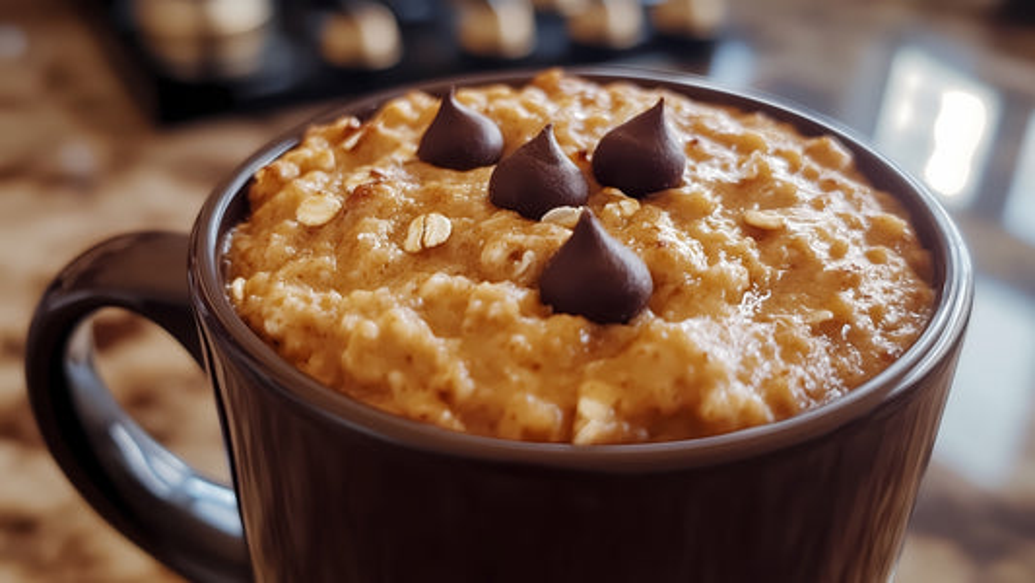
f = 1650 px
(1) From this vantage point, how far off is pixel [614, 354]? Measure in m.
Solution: 0.182 meters
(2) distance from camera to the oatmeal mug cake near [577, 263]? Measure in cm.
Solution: 18.1 centimeters
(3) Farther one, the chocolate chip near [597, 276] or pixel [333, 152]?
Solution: Pixel [333, 152]
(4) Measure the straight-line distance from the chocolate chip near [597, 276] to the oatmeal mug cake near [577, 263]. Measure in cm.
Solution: 0.3 centimeters
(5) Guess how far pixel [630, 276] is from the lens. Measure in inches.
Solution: 7.2 inches
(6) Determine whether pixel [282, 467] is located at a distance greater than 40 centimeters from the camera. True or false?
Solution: False
